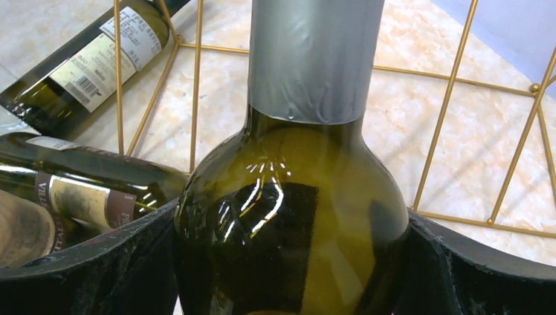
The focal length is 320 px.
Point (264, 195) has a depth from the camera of 84 millimetres.
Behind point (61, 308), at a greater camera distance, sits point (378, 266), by 28 millimetres.
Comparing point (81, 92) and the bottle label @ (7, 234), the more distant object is point (81, 92).
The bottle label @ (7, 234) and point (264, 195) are 234 millimetres apart.
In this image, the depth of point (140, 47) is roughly 411 millimetres.
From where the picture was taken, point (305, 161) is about 83 millimetres away.
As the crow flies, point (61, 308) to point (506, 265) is 94 millimetres.
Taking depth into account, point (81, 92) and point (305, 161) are 380 millimetres apart.
